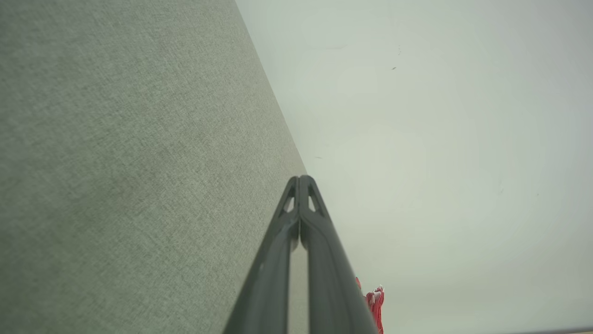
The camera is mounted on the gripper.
distance from camera to pixel (66, 207): 11.7cm
distance from camera to pixel (487, 318): 106.9cm
distance from camera to pixel (107, 45): 15.3cm
distance from camera to pixel (410, 102): 58.8cm
distance from camera to pixel (76, 116): 12.9cm
distance from camera to pixel (162, 270): 16.0cm
point-to-point distance pixel (410, 102)–pixel (66, 207): 66.8cm
